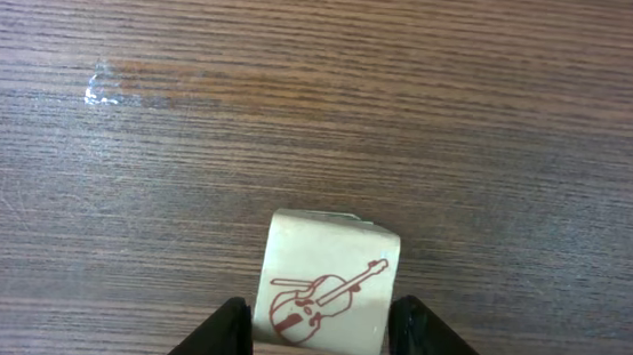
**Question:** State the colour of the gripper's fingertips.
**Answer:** black

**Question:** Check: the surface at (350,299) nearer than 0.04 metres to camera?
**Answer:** nope

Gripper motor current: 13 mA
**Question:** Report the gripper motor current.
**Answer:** The gripper motor current is 13 mA.

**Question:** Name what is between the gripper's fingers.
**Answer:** a pale block

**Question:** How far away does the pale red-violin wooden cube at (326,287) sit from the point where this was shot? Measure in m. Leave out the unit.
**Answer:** 0.086

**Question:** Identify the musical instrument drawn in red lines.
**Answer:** a violin with a bow

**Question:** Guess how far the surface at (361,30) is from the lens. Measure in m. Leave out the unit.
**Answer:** 0.146

